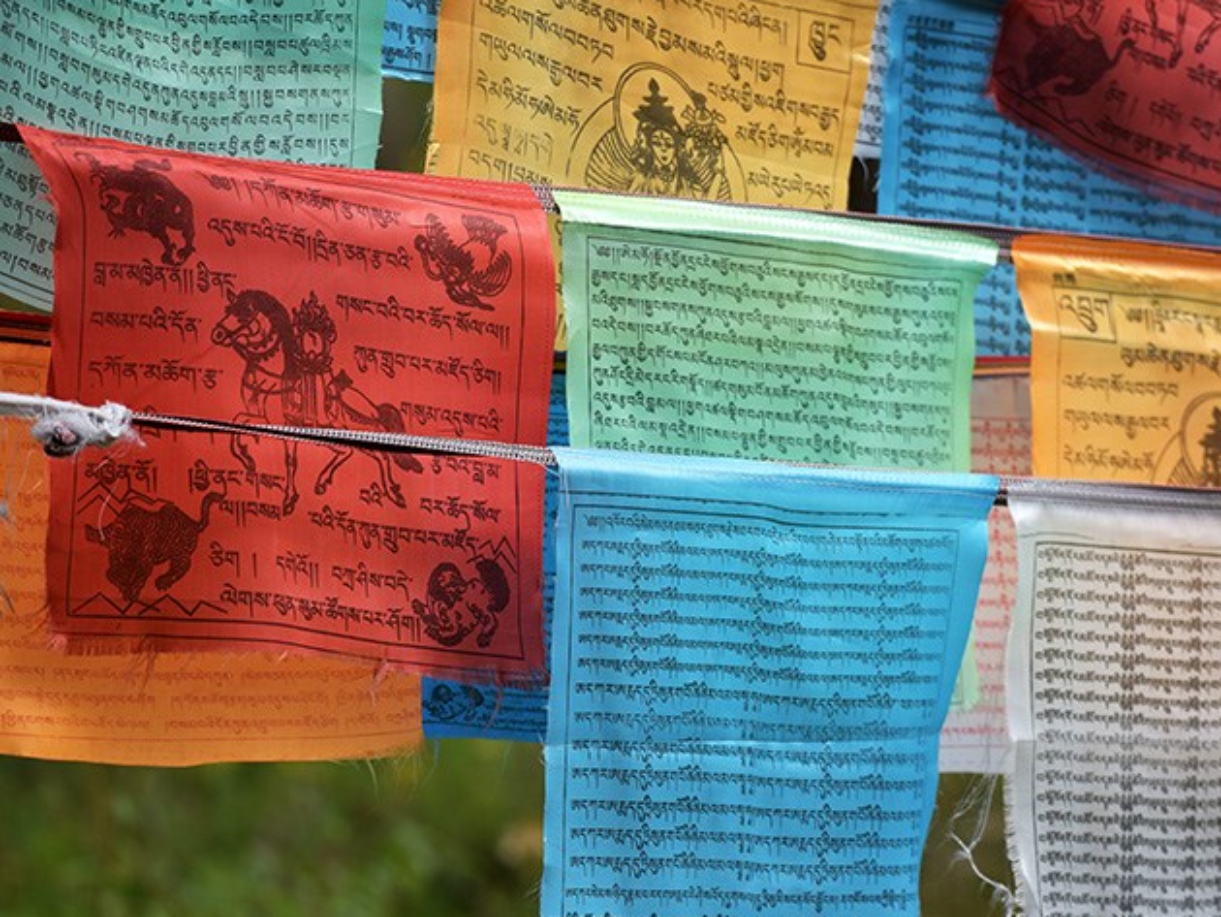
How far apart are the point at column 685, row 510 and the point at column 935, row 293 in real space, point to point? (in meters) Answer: 0.18
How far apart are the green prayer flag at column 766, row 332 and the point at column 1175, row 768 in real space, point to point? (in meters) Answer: 0.30
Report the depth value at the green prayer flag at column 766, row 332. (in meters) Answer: 1.33
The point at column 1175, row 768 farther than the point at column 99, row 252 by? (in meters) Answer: 0.20
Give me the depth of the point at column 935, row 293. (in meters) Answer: 1.36
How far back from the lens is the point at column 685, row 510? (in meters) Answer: 1.28
